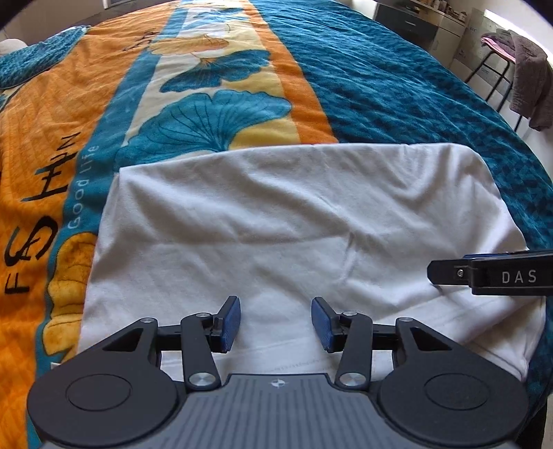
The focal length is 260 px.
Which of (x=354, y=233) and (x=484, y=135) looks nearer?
(x=354, y=233)

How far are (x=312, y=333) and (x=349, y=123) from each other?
0.808 feet

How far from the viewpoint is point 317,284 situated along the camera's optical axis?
6.89 inches

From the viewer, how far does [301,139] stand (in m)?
0.255

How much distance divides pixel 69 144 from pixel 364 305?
0.403 m

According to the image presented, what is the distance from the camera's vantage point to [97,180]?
0.726ft

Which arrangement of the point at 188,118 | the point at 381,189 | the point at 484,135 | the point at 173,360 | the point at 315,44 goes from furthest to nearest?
1. the point at 315,44
2. the point at 484,135
3. the point at 188,118
4. the point at 381,189
5. the point at 173,360

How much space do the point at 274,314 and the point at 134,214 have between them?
13.5cm

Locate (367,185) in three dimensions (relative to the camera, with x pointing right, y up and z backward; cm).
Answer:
(8.3, 5.4, -22.7)

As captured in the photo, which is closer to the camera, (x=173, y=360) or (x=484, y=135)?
(x=173, y=360)

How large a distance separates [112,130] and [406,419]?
0.376 meters

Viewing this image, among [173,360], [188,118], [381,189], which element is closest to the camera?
[173,360]

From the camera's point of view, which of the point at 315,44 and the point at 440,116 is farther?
the point at 315,44

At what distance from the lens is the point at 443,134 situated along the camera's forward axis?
0.976 feet

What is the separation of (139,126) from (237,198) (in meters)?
0.183

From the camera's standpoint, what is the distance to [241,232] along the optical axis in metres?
0.192

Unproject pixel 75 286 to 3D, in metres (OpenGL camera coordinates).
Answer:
(-0.175, -0.038, -0.167)

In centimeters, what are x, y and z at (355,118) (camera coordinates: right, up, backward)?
(9.6, 15.8, -28.9)

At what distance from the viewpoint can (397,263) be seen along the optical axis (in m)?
0.189

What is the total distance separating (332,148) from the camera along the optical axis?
0.239 meters

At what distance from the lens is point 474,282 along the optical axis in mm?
121

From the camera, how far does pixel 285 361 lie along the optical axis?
0.143 metres

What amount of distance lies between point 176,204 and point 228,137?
105mm
